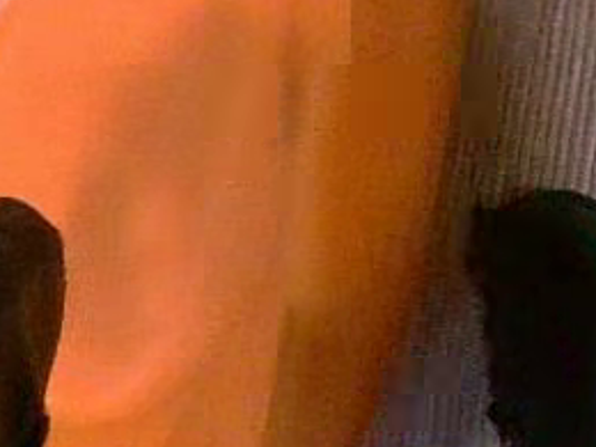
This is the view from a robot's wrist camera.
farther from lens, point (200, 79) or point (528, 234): Point (200, 79)
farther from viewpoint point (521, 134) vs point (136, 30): Point (136, 30)
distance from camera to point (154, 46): 0.156 metres
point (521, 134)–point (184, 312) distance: 0.060 metres
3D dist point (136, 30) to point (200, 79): 0.020 metres
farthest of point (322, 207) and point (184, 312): Point (184, 312)
